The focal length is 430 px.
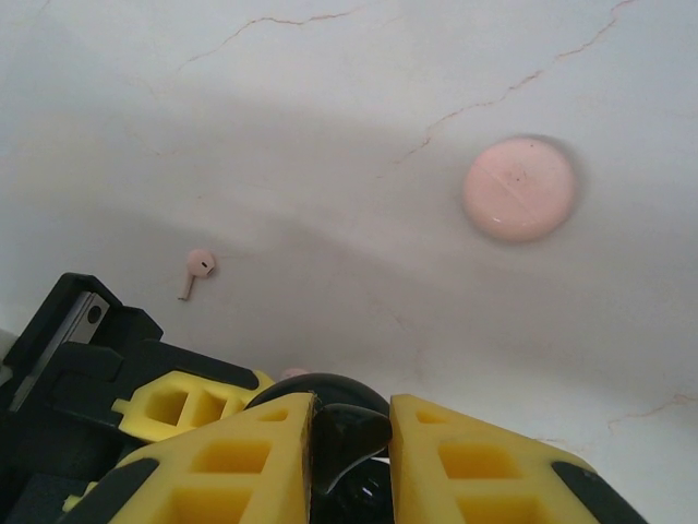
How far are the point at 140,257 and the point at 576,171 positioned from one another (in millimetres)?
257

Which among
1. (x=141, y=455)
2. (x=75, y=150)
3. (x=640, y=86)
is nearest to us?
(x=141, y=455)

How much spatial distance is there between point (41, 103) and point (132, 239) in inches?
6.63

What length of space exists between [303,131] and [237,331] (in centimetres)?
12.5

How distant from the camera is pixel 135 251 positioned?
277 millimetres

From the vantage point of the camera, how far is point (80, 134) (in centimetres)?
32.1

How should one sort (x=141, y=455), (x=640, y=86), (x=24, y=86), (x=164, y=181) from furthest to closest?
(x=24, y=86), (x=164, y=181), (x=640, y=86), (x=141, y=455)

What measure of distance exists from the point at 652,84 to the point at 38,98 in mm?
427

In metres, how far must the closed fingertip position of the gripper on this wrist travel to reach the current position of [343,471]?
0.011

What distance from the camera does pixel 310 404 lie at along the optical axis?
0.281 ft

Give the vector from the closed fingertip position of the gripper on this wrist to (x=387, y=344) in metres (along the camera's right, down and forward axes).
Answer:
(0.019, 0.007, 0.121)

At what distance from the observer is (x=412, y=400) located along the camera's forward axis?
87 millimetres

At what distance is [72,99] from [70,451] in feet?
1.026

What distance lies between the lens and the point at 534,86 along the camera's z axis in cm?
22.3

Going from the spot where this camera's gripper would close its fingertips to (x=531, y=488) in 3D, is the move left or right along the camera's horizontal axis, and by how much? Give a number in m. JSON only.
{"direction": "right", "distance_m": 0.024}

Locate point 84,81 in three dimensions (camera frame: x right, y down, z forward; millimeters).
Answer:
(-207, -142, 334)

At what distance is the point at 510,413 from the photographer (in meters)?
0.191

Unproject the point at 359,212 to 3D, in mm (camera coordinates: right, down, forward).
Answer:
(7, -27, 236)

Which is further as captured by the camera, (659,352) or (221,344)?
(221,344)

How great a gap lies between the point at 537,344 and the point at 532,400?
25mm

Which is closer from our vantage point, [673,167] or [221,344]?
[673,167]

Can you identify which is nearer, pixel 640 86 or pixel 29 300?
pixel 640 86

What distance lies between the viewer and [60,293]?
139 millimetres

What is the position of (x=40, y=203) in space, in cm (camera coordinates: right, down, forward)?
(-22.8, -4.4, 31.6)

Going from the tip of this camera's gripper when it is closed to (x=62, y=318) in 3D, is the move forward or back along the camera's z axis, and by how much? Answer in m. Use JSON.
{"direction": "forward", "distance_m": 0.043}

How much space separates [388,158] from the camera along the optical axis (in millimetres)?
238

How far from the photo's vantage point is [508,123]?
222mm
